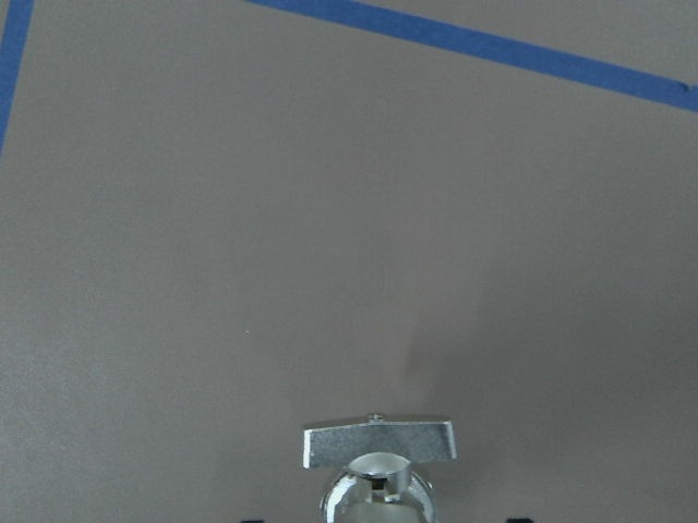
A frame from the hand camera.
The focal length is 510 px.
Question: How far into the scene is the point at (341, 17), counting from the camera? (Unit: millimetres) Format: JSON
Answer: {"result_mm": 208}

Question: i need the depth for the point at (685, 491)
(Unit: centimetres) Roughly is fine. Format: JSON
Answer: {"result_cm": 21}

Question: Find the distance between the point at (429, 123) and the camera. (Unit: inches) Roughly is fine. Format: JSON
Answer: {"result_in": 8}

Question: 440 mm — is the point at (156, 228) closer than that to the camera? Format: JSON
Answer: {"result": true}

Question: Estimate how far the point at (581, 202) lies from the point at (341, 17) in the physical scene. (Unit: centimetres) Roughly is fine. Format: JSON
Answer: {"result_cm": 12}

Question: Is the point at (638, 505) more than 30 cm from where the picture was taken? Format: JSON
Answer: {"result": false}

